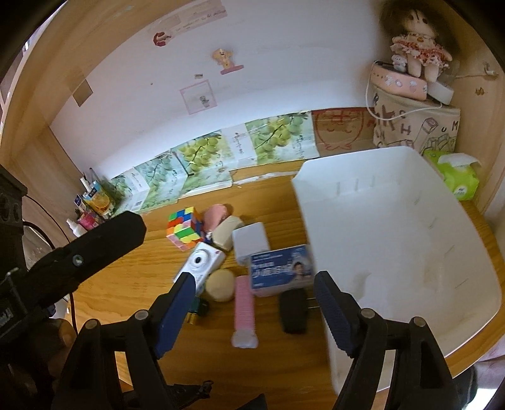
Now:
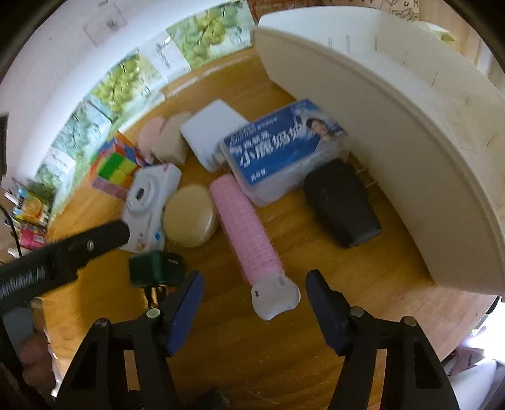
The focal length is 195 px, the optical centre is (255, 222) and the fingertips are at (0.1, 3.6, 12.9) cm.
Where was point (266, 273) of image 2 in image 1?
[245, 328]
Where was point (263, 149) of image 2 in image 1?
[266, 272]
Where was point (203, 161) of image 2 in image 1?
[237, 260]
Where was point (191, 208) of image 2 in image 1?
[223, 282]
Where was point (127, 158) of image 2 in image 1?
[195, 232]
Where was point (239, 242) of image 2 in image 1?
[238, 310]
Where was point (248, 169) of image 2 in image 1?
[255, 280]
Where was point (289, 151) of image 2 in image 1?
[277, 278]
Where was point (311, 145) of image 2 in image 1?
[289, 279]
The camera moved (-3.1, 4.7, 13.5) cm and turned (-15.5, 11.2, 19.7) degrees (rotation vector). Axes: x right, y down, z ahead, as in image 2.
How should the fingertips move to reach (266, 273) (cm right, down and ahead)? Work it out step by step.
In image 1: (245, 328)
Lens distortion: too large to triangulate
Depth by eye ~ 11.0 cm
Right of the camera = (x - centre x) * depth / focal length = (266 - 255) * 11.0 / 195 = 0.6 cm
Down from the camera = (y - centre y) * depth / focal length = (273 - 222) * 11.0 / 195 = 2.9 cm
Offset = (right, down, depth) - fingertips = (0.6, 2.9, 11.0) - (0.1, 3.6, 12.9) = (0.5, -0.7, -1.9) cm
Would closing now pinch that exact spot? maybe
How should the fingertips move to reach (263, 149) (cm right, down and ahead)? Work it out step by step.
In image 1: (266, 272)
Lens distortion: too large to triangulate
Depth by eye ~ 12.5 cm
Right of the camera ~ 0.5 cm
Down from the camera ~ -5.0 cm
Offset = (right, down, depth) - fingertips = (0.5, -5.0, 12.5) - (0.1, 3.6, 12.9) = (0.4, -8.6, -0.4) cm
Would closing now pinch that exact spot? no
